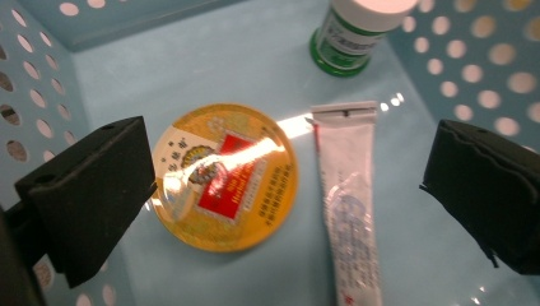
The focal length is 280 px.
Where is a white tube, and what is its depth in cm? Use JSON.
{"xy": [344, 121], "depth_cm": 15.3}
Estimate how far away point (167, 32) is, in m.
0.175
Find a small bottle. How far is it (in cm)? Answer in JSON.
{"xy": [361, 19], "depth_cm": 12.6}
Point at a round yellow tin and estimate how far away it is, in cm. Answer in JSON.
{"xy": [223, 157], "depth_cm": 13.0}
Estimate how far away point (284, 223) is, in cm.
14.8
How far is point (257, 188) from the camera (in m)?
0.128
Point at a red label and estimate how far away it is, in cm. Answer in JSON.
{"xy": [226, 188], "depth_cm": 12.7}
